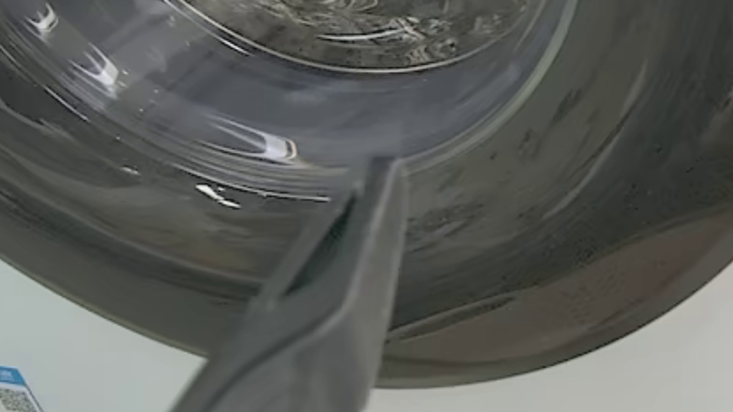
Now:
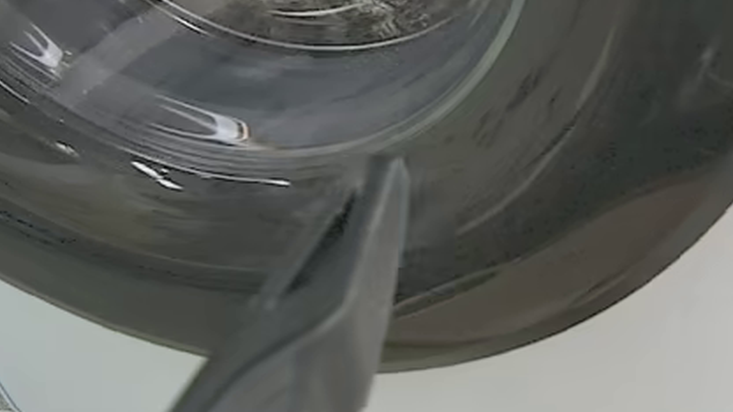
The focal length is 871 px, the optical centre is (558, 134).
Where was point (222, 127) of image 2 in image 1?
[272, 146]
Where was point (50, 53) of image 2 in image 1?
[107, 72]
